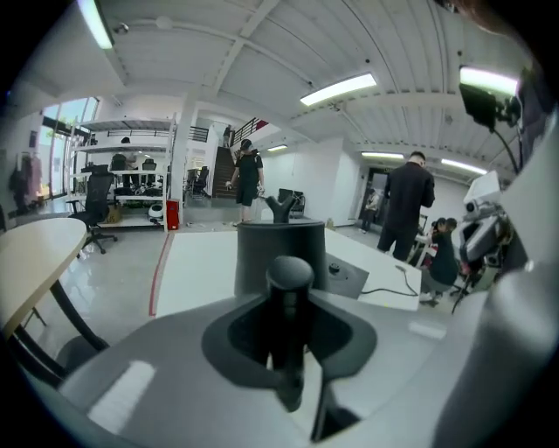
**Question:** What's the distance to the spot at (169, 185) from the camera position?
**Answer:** Measured from the camera, the spot at (169, 185) is 2.06 metres away.

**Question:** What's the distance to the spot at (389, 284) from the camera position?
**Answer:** Measured from the camera, the spot at (389, 284) is 0.31 metres away.

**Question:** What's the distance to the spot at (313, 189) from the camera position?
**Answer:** Measured from the camera, the spot at (313, 189) is 4.15 metres away.

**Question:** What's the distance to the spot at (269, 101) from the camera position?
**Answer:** Measured from the camera, the spot at (269, 101) is 2.27 metres away.

